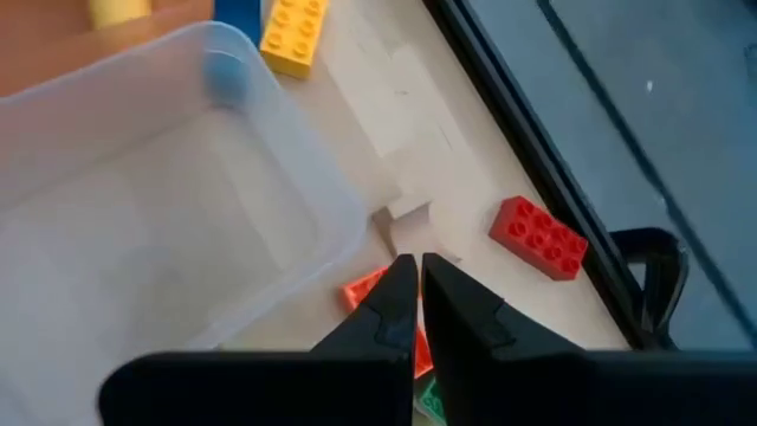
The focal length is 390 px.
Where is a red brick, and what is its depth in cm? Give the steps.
Position in the image: (538, 240)
Edges: (498, 211), (581, 266)
Apparent size = sqrt((581 - 498)^2 + (266 - 211)^2) = 100 px
Physical size ≈ 6.9 cm
Depth = focal length * physical size / apparent size = 390 * 6.9 / 100 = 26.9 cm
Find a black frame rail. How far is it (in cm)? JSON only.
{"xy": [534, 130], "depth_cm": 28.5}
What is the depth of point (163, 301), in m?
0.208
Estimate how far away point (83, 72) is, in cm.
16.0
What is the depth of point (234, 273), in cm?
22.1
